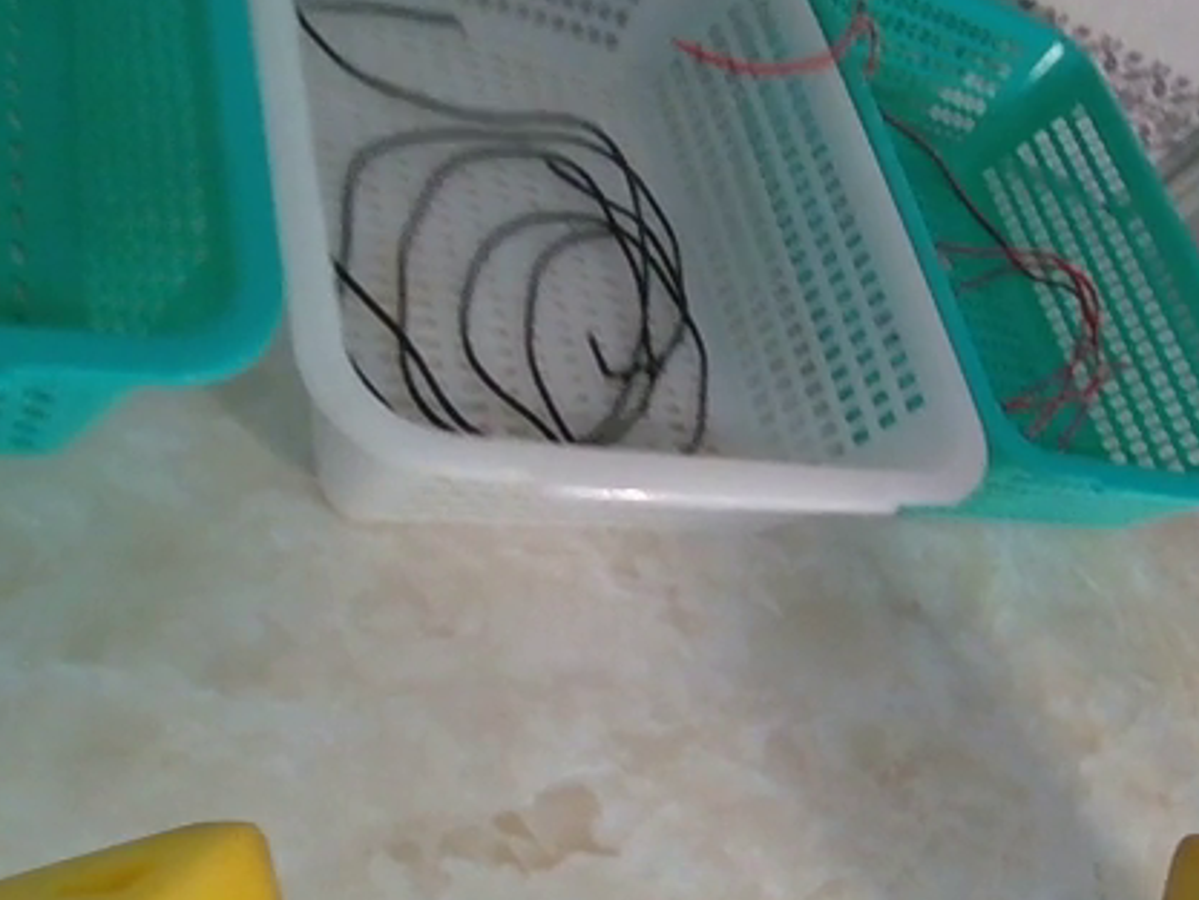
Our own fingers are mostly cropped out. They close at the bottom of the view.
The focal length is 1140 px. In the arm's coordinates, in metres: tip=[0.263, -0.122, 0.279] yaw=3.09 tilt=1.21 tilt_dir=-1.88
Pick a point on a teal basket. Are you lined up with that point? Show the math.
Teal basket: at (44, 234)
Spot straight below the gripper: below the image
Gap right in the image ≈ -0.108 m
Gap up in the image ≈ 0.263 m
Image right, in the arm's axes = (cos(yaw), sin(yaw)) = (cos(3.09), sin(3.09)) = (-0.999, 0.052)
Image up, in the arm's axes = (-sin(yaw), cos(yaw)) = (-0.052, -0.999)
Move = gap right × image right + gap up × image up = -0.108 × (-0.999, 0.052) + 0.263 × (-0.052, -0.999) = (0.094, -0.268) m
Goal = tip + move = (0.263, -0.122) + (0.094, -0.268) = (0.357, -0.390) m
Distance to move = √(0.094² + (-0.268)²) = 0.284 m
Lined up (within 0.02 m)? 0.284 ≥ 0.02, so no
